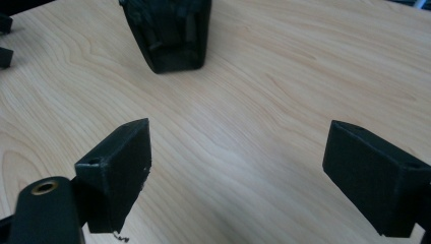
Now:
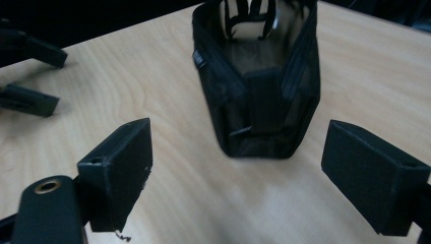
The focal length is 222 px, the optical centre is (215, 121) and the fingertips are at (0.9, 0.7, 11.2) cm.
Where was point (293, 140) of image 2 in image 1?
[198, 52]
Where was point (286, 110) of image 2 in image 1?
[183, 26]
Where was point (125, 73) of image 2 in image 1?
[71, 31]
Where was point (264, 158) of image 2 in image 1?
[182, 70]
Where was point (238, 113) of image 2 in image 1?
[152, 31]
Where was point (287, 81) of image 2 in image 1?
[180, 4]
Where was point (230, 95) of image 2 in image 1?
[143, 18]
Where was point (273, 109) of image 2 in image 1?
[173, 23]
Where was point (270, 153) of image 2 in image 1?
[185, 65]
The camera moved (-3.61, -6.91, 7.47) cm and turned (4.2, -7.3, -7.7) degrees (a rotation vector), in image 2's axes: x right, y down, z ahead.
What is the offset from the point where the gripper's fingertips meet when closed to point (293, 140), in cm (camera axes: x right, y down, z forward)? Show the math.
Same point in image 1: (198, 52)
Lens distortion: small
Without the rotation = (198, 52) rotated by (-4.2, 7.3, 7.7) degrees = (234, 70)
Parallax in y = 70 − 140 = -70 px
Pixels from centre = 70 − 121 = -51 px
Depth = (focal length × move down − pixels from centre × move ahead) / parallax = (222 × (-6.91) − (-51) × 7.47) / (-70) = (-1534.02 − (-380.97)) / (-70) = -1153.05 / (-70) = 16.5 cm
Right of the camera = (x − centre x) × depth / focal length = (293 − 215) × 16.5 / 222 = 5.8 cm
Down from the camera = (y − centre y) × depth / focal length = (140 − 121) × 16.5 / 222 = 1.4 cm
From the fingertips = (right, down, depth) − fingertips = (5.8, 1.4, 16.5) − (0.9, 0.7, 11.2) = (4.9, 0.7, 5.3) cm
Is that point where the fingertips would close? no
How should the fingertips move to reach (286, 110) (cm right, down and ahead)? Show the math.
Same point in image 1: (183, 26)
Lens distortion: small
Without the rotation = (183, 26) rotated by (-4.2, 7.3, 7.7) degrees = (223, 44)
Parallax in y = 44 − 110 = -66 px
Pixels from centre = 44 − 121 = -77 px
Depth = (focal length × move down − pixels from centre × move ahead) / parallax = (222 × (-6.91) − (-77) × 7.47) / (-66) = (-1534.02 − (-575.19)) / (-66) = -958.83 / (-66) = 14.5 cm
Right of the camera = (x − centre x) × depth / focal length = (286 − 215) × 14.5 / 222 = 4.6 cm
Down from the camera = (y − centre y) × depth / focal length = (110 − 121) × 14.5 / 222 = -0.7 cm
From the fingertips = (right, down, depth) − fingertips = (4.6, -0.7, 14.5) − (0.9, 0.7, 11.2) = (3.7, -1.4, 3.3) cm
Is that point where the fingertips would close? no
